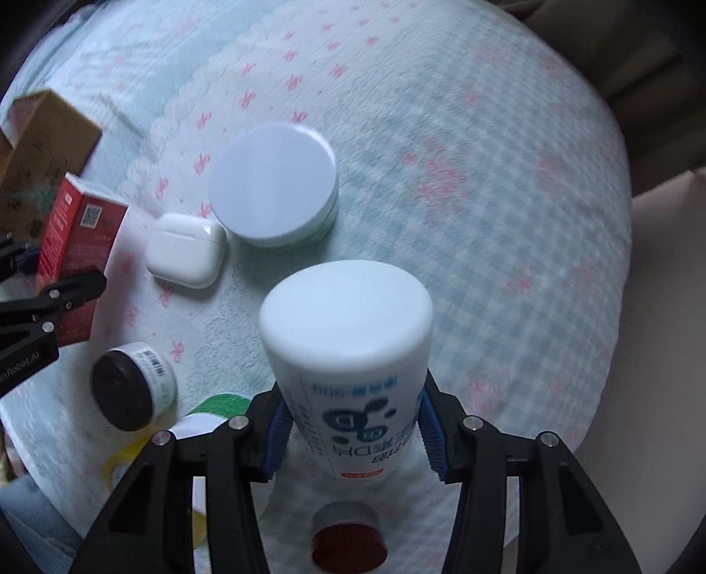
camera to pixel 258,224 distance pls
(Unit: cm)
12.9 cm.
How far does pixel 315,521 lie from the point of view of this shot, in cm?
15.5 cm.
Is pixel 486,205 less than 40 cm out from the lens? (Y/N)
Y.
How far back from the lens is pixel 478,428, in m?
0.073 m.
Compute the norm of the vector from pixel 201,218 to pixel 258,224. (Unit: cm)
5.3 cm.
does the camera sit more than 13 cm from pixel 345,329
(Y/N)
N.
